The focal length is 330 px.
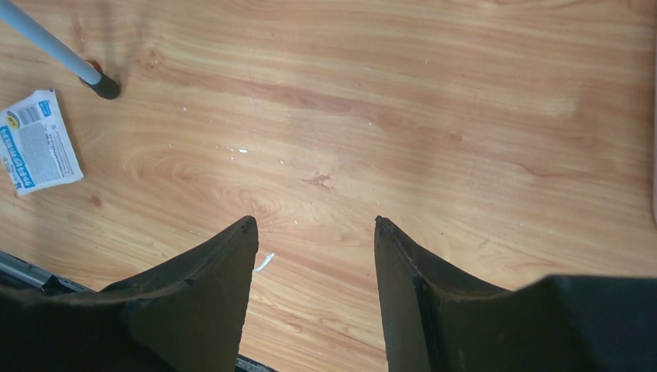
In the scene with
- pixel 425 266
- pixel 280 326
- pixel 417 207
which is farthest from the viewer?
pixel 280 326

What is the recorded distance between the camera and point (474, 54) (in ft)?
0.745

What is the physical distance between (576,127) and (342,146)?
16.1 centimetres

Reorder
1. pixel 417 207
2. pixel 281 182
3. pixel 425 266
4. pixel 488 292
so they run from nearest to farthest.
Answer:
pixel 488 292 < pixel 425 266 < pixel 417 207 < pixel 281 182

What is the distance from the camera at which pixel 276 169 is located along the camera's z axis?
0.290 m

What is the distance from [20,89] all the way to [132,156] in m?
0.165

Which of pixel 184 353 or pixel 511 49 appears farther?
pixel 511 49

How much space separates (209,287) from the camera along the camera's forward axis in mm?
90

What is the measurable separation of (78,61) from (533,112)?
1.164ft

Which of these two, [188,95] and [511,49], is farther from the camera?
[188,95]

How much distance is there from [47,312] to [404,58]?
9.63 inches

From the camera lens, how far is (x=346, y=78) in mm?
256

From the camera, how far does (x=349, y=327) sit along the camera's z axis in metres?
0.299

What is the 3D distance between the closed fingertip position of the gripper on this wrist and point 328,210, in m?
0.134

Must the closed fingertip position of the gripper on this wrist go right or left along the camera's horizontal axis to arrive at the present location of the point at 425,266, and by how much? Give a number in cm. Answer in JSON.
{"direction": "right", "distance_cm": 3.2}

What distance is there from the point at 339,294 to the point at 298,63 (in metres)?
0.199

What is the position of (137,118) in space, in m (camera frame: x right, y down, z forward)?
(-0.185, -0.064, 0.325)

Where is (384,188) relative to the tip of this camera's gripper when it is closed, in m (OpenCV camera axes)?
(0.053, -0.014, 0.115)

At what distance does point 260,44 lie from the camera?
0.272 m

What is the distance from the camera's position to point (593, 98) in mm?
212

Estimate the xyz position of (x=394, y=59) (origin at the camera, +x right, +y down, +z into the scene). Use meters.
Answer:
(0.051, -0.092, 0.243)

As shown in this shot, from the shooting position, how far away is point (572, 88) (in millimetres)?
214

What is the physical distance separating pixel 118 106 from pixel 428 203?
1.014 feet

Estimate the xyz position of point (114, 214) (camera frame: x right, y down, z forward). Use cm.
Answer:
(-23.0, 3.3, 36.0)

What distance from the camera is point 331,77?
260mm

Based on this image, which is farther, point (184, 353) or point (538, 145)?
point (538, 145)

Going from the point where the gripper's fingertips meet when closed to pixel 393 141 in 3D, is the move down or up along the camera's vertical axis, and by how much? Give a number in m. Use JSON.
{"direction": "up", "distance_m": 0.051}
